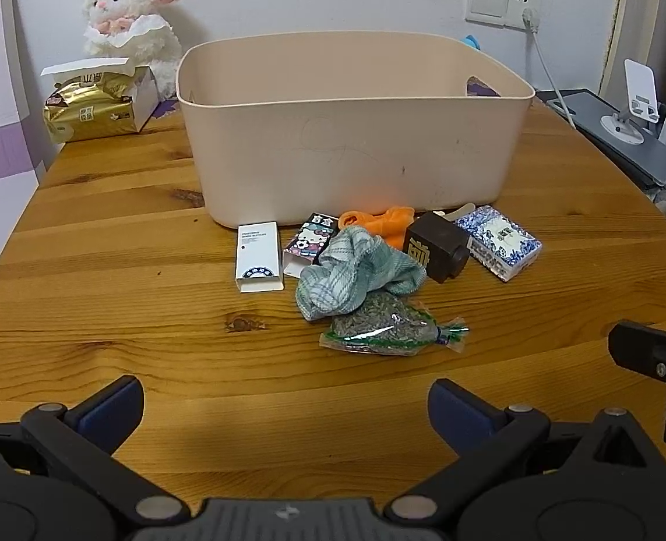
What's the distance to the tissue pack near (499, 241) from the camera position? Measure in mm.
~330 millimeters
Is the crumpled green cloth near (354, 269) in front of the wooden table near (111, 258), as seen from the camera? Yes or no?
yes
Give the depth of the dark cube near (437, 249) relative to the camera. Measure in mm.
~310 millimeters
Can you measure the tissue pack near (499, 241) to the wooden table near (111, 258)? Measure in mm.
~318 millimeters
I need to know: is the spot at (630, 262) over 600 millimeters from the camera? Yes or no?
no
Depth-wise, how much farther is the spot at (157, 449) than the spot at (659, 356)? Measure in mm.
~87 millimeters
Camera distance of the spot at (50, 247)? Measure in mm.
~341 millimeters
